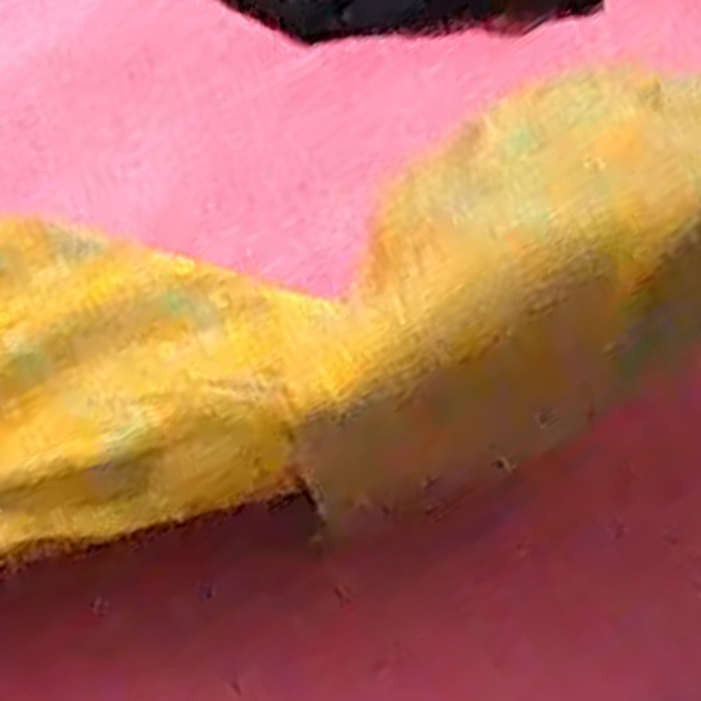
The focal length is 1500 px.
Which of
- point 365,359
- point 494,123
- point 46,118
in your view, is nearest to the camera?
point 365,359

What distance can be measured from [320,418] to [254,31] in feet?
1.428

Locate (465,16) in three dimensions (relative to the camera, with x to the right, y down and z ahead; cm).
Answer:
(7.4, -21.5, 96.4)

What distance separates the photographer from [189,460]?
21.33 inches

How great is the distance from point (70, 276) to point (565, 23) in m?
0.402

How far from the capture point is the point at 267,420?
21.03 inches

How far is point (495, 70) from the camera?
88.3 cm

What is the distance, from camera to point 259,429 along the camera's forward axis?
0.535 meters

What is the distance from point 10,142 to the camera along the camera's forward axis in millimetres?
817

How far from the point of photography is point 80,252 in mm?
702

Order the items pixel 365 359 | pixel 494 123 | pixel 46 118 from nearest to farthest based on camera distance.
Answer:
pixel 365 359
pixel 494 123
pixel 46 118

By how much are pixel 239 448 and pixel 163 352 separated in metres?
0.104

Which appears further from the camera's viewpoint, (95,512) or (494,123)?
(494,123)

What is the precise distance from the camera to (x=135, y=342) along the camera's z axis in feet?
2.096

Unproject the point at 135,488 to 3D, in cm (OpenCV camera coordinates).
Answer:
(-7.8, 5.0, 54.2)

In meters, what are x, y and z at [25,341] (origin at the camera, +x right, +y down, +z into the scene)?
(-0.138, -0.004, 0.634)

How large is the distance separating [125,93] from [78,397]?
30.7cm

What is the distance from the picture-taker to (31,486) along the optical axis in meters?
0.539

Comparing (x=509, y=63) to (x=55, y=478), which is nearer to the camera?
(x=55, y=478)

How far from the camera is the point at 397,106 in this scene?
2.771ft

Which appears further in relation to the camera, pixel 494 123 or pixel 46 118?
pixel 46 118

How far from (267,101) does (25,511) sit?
0.383 metres

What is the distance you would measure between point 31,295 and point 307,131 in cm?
22.9
